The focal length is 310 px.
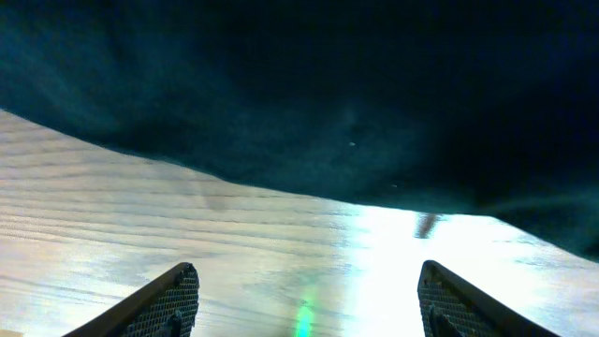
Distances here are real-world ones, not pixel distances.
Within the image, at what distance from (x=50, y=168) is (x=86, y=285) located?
137mm

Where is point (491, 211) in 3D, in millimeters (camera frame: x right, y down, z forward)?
(49, 11, 77)

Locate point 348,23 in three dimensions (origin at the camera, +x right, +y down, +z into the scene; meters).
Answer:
(0.008, -0.025, 0.053)

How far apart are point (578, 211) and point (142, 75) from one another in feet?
0.349

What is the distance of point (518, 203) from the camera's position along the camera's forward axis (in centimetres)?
7.3

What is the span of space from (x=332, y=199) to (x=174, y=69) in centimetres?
5.2

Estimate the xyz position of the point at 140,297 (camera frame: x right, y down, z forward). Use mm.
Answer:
(-37, 29, 69)

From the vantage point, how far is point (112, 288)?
7.77 inches

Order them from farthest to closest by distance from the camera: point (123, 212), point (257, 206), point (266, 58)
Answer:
point (123, 212)
point (257, 206)
point (266, 58)

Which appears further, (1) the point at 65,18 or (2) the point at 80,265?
(2) the point at 80,265

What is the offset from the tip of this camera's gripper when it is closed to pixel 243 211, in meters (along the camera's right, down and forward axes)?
(-0.019, -0.020, 0.007)

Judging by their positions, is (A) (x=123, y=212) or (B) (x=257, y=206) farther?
(A) (x=123, y=212)

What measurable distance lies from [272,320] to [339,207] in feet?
0.404

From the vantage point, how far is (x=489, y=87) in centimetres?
5.6

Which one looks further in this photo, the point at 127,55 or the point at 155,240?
the point at 155,240

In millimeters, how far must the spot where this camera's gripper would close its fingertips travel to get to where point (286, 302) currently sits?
70

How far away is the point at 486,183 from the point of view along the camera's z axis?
0.072m

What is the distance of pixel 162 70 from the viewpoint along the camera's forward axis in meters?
0.067

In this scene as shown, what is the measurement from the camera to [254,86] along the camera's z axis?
6.5 cm

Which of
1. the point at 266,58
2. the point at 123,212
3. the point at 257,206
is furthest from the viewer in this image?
the point at 123,212

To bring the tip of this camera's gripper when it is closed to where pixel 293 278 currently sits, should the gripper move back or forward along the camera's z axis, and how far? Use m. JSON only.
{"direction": "forward", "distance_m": 0.038}

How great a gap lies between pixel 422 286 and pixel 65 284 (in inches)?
9.41

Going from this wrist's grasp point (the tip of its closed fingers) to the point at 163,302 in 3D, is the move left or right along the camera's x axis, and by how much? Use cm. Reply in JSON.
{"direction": "left", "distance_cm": 3.3}

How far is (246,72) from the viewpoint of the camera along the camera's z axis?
63mm

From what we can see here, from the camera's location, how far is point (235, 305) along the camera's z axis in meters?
0.174

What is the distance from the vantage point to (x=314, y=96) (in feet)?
0.211

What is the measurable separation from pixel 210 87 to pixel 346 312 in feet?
0.423
